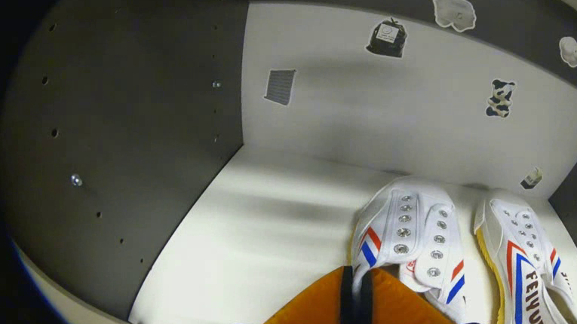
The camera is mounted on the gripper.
- camera depth of the point at 182,93: 181 millimetres
- range to the white sneaker at 411,239: 130 millimetres
- depth to the point at 494,190: 199 millimetres
